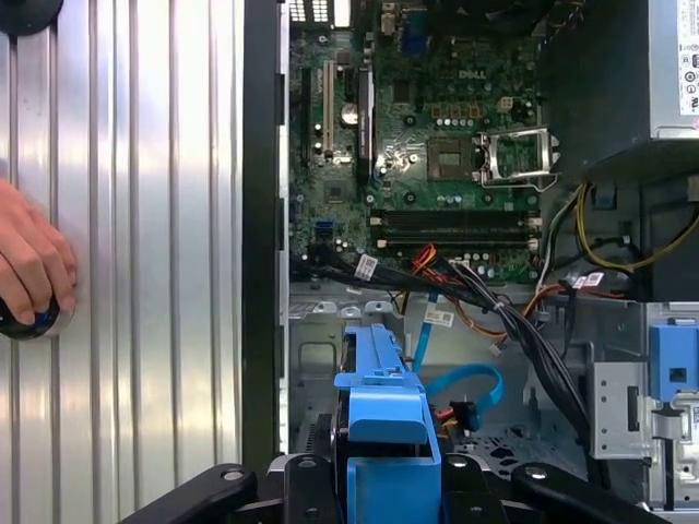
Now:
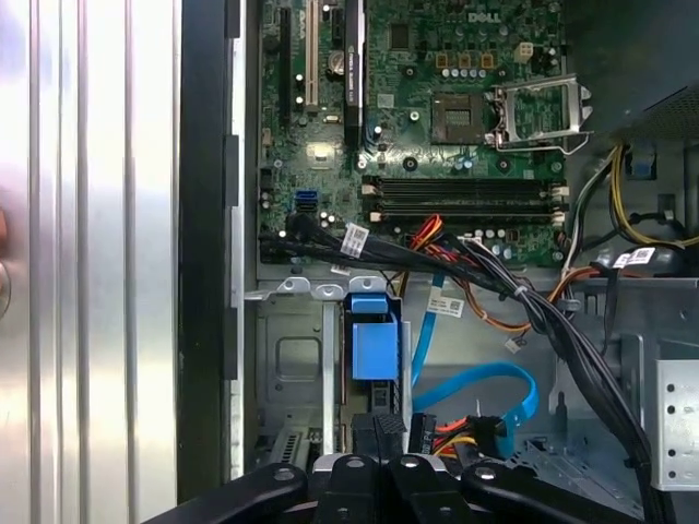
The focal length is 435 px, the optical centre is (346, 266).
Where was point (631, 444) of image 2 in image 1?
[582, 428]
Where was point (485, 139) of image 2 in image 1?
[472, 176]
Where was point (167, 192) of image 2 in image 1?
[206, 220]
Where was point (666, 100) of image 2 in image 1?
[611, 158]
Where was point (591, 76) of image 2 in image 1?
[560, 126]
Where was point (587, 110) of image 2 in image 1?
[556, 156]
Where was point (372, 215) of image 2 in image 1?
[379, 242]
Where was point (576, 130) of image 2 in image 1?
[547, 172]
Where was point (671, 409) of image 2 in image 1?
[603, 399]
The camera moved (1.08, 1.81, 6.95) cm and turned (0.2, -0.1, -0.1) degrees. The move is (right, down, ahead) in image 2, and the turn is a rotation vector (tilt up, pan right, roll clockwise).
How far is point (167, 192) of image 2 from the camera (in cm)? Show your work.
Same point in image 1: (206, 220)
Lens distortion: small
Corrected for the turn = (206, 220) rotated by (-0.2, 0.1, 0.1) degrees = (207, 221)
Shift in x = 207 − 167 = 40 px
Pixels from centre = 207 − 346 = -139 px
Depth = (focal length × move right − pixels from centre × move ahead) ÷ shift = (435 × 1.08 − (-139) × 6.95) ÷ 40 = (469.8 − (-966.05)) ÷ 40 = 1435.85 ÷ 40 = 35.9 cm
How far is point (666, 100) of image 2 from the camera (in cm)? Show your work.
Same point in image 1: (611, 158)
Lens distortion: small
Corrected for the turn = (611, 158) rotated by (-0.2, 0.1, 0.1) degrees = (612, 160)
Shift in y = 160 − 100 = 60 px
Pixels from centre = 160 − 266 = -106 px
Depth = (focal length × move down − pixels from centre × move ahead) ÷ shift = (435 × 1.81 − (-106) × 6.95) ÷ 60 = (787.35 − (-736.7)) ÷ 60 = 1524.05 ÷ 60 = 25.4 cm
